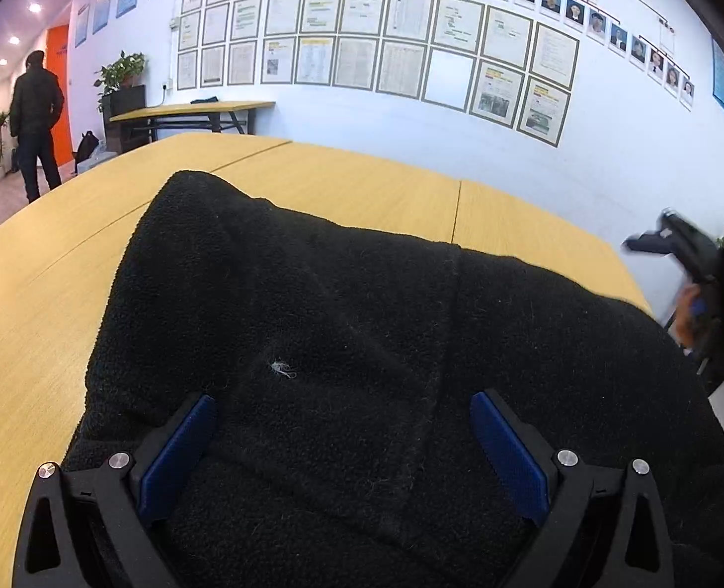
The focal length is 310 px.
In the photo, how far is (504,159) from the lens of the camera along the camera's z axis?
49.82 inches

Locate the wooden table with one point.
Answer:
(35, 288)

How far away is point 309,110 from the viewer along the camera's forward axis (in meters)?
1.43

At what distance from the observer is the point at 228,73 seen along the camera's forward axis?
4.524 ft

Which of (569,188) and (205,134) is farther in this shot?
(569,188)

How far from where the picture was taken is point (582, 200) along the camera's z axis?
1.20 m

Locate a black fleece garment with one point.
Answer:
[338, 337]

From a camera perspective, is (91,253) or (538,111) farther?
(538,111)

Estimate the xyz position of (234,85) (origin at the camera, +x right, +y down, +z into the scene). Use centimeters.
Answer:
(-74.8, -129.1, 142.3)

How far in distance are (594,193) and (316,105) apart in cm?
151.9

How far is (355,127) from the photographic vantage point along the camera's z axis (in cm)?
142.1

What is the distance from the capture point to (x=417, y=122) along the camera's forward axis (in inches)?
51.79

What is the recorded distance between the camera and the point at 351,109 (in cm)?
136.7

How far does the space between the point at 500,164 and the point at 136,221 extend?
148.6 cm

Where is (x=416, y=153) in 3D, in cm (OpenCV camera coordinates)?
(27.9, -71.3, 141.2)

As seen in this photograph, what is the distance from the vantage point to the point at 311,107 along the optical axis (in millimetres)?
1412

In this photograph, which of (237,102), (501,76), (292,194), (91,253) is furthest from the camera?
(237,102)

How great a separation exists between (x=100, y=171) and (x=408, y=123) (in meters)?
1.33

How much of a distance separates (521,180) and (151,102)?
254.1 cm
